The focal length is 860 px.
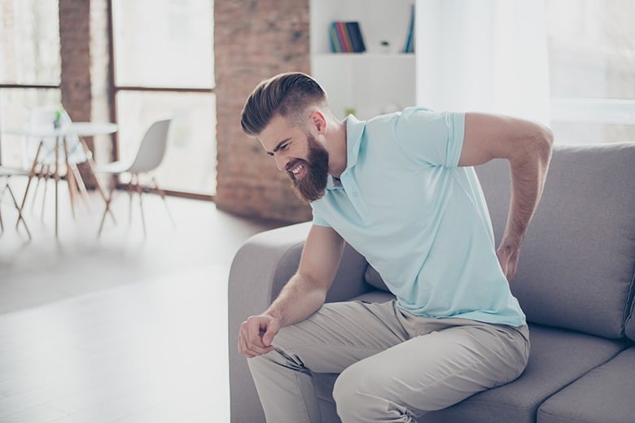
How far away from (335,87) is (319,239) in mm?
3750

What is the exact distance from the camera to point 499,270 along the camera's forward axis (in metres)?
1.96

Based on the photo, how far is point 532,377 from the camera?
1.92m

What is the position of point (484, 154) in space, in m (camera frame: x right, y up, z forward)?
(0.38, 0.13, 1.95)

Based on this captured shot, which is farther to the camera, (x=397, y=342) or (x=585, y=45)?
(x=585, y=45)

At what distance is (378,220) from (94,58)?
6.01m

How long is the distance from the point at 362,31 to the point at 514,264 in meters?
3.88

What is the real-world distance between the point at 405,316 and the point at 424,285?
0.41ft

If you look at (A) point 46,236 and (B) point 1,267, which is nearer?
(B) point 1,267

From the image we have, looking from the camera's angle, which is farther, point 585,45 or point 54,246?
point 54,246

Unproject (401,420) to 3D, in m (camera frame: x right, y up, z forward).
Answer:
(0.17, -0.42, 1.74)

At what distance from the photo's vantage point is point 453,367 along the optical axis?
1800mm

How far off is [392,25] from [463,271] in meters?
3.82

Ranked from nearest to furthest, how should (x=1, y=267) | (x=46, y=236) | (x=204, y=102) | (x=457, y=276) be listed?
(x=457, y=276) → (x=1, y=267) → (x=46, y=236) → (x=204, y=102)

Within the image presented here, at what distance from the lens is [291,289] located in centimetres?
209

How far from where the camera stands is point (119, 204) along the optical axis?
6.94m

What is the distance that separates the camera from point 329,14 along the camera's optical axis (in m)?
5.72

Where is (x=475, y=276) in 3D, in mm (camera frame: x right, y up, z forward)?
(357, -146, 1942)

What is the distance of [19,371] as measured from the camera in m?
3.16

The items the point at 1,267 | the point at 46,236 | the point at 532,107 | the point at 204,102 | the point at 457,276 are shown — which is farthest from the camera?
the point at 204,102

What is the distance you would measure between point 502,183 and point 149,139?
367 cm

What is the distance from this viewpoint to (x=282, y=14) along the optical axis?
5.96m

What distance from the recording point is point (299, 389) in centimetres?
200
